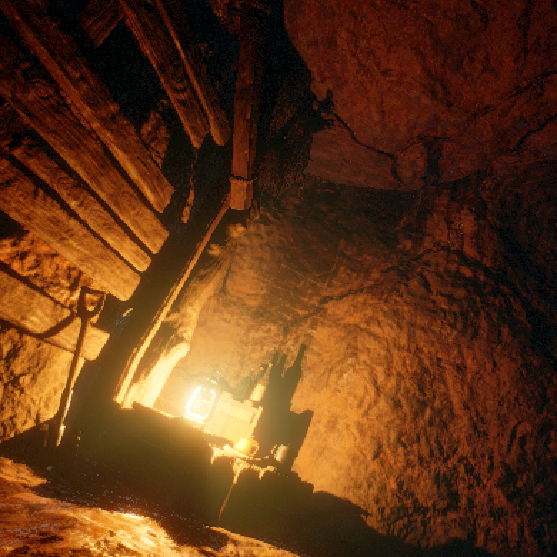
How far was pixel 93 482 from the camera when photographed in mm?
3320

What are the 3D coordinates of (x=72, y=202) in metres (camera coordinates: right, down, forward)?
(-1.37, -0.51, 3.21)

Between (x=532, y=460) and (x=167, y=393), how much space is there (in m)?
4.38

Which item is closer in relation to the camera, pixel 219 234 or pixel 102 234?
pixel 102 234

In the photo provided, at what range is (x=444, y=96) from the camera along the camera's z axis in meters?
4.57

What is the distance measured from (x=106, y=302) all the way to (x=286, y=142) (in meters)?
2.75

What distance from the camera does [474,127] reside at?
486 cm

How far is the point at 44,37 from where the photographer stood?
266 cm

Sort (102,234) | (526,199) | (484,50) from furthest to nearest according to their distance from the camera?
1. (526,199)
2. (484,50)
3. (102,234)

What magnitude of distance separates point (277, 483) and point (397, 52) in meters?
4.12

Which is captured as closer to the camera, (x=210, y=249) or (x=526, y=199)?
(x=210, y=249)

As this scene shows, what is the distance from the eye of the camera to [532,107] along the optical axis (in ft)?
13.7

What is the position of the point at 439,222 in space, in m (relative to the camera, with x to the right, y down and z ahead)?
(2.09, -0.73, 5.76)

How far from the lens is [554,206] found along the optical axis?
5325 millimetres

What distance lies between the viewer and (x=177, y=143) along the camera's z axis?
4.53 meters

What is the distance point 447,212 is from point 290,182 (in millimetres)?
2024

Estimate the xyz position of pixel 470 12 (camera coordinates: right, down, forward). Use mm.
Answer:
(1618, -2240, 3692)

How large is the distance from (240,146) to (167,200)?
88 cm

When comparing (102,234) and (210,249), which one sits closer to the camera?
(102,234)

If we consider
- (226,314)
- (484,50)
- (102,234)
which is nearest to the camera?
(102,234)

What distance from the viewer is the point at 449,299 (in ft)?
17.9

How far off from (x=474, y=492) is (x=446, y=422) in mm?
769

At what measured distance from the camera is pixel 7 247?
11.0 ft
